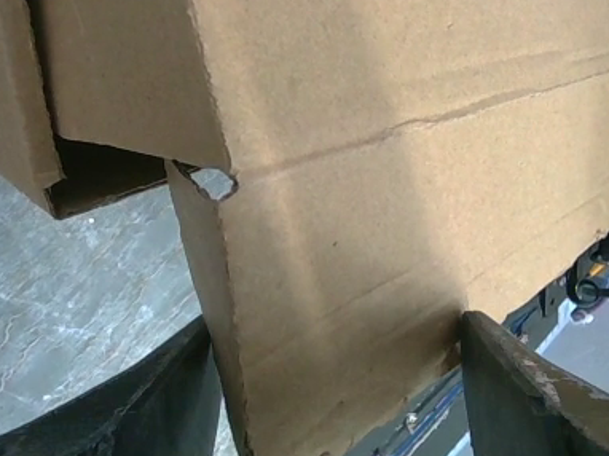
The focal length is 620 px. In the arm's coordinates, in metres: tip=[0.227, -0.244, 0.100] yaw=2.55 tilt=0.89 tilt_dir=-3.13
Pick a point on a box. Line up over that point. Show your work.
Box: pixel (432, 69)
Going straight down, the gripper lands at: (334, 323)
Error right in the picture ≈ 0.011 m
Error up in the picture ≈ 0.059 m
Picture right, in the arm's axes = (cos(yaw), sin(yaw)) = (cos(2.55), sin(2.55)) = (-0.830, 0.558)
Picture up, in the arm's axes = (-sin(yaw), cos(yaw)) = (-0.558, -0.830)
Move = error right × picture right + error up × picture up = 0.011 × (-0.830, 0.558) + 0.059 × (-0.558, -0.830) = (-0.042, -0.043) m
Target = tip + move = (0.227, -0.244) + (-0.042, -0.043) = (0.185, -0.287) m
Length of the move = √((-0.042)² + (-0.043)²) = 0.060 m
Lined up before moving (within 0.02 m)? 0.060 ≥ 0.02, so no
